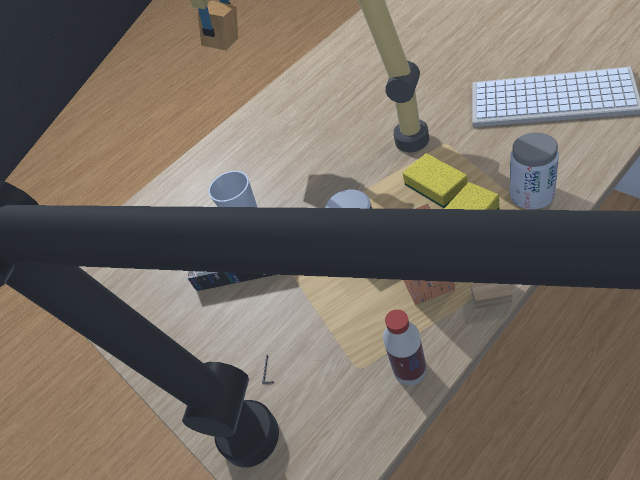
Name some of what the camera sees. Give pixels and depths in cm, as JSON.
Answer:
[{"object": "jar", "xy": [533, 170], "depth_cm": 89.9}, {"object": "bottle", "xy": [404, 348], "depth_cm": 75.1}, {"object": "block", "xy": [221, 26], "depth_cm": 104.1}, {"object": "sponge", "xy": [434, 180], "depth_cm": 102.5}]

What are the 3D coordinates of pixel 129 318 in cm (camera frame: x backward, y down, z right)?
(-60.2, 8.3, -20.1)

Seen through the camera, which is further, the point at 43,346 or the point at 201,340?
the point at 43,346

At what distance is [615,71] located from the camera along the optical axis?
1.113 meters

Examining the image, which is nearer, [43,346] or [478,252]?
[478,252]

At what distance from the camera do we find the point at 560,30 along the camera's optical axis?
126.2 cm

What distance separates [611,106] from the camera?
105.7 cm

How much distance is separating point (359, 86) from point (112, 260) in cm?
96.6

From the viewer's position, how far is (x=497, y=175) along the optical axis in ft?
3.415

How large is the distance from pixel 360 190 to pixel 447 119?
9.69 inches

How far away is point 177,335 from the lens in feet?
3.242

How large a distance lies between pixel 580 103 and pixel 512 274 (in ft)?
2.773

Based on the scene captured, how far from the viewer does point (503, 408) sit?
5.321 ft

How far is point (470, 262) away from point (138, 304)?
2.658ft

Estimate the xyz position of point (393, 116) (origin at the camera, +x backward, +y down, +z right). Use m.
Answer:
(-1.216, -0.263, 0.156)

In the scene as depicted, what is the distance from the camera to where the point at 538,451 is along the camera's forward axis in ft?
5.015

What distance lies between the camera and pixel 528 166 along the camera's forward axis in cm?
90.2

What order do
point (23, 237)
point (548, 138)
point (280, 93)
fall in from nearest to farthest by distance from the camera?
1. point (23, 237)
2. point (548, 138)
3. point (280, 93)
